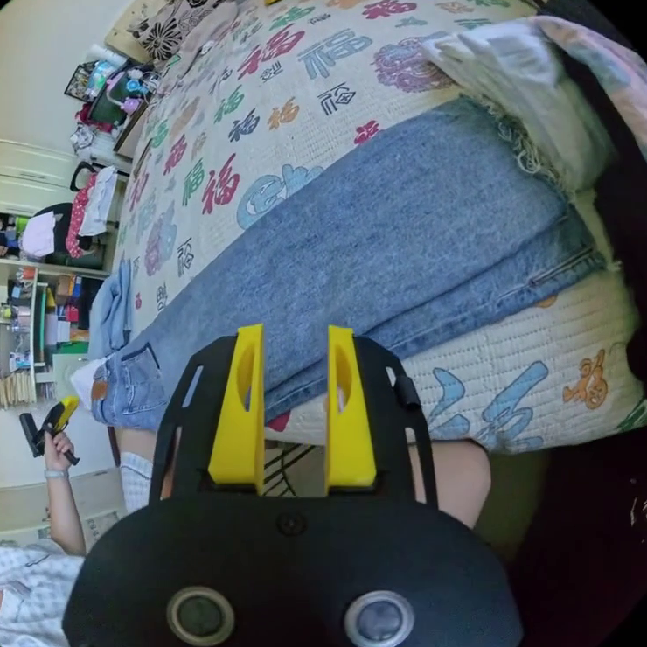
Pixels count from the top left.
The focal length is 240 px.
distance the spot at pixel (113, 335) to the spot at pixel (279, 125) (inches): 26.3
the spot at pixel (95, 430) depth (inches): 70.7
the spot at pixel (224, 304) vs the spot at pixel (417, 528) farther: spot at pixel (224, 304)
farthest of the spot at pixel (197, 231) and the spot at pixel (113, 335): spot at pixel (113, 335)
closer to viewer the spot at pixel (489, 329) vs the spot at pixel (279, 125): spot at pixel (489, 329)
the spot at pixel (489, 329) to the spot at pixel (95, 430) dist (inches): 130.2
